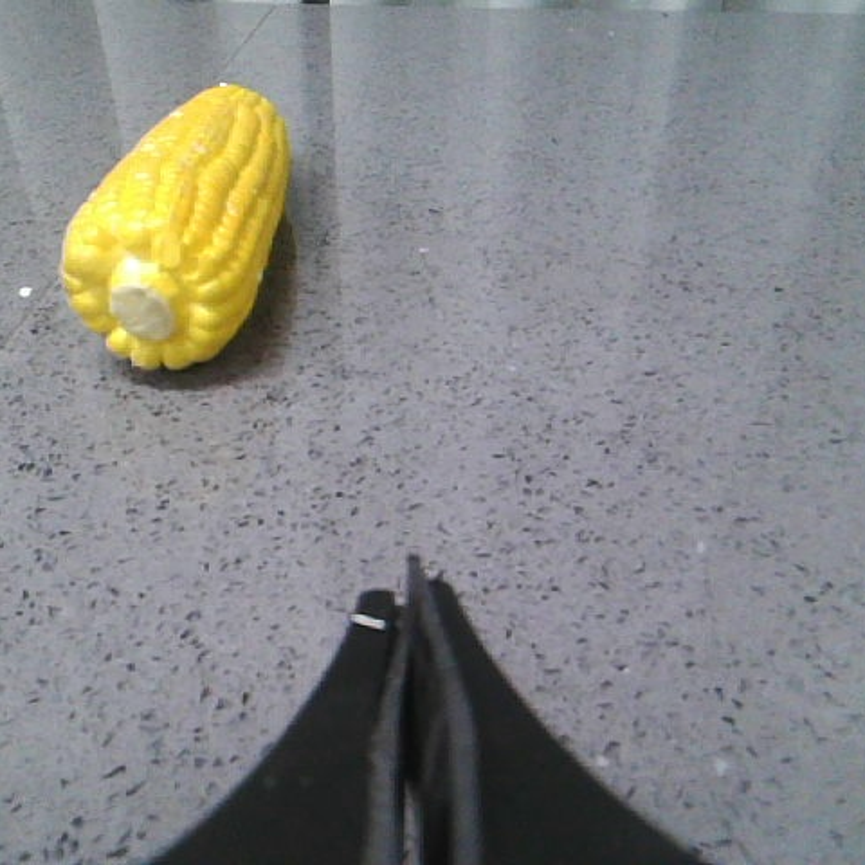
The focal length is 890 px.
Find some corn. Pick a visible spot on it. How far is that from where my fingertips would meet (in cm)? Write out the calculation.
Where the fingertips would meet: pixel (417, 655), depth ≈ 11.7 cm
Corn: pixel (170, 242), depth ≈ 22.2 cm
Ahead = object depth − fingertip depth = 22.2 − 11.7 = 10.5 cm
Right of the fingertips ≈ -5.9 cm
Down from the fingertips ≈ -7.4 cm
Straight-line distance = √(ahead² + right² + down²) = √(10.5² + (-5.9)² + (-7.4)²) = 14.1 cm
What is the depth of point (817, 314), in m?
0.278
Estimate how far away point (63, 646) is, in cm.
17.2
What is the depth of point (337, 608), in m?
0.180
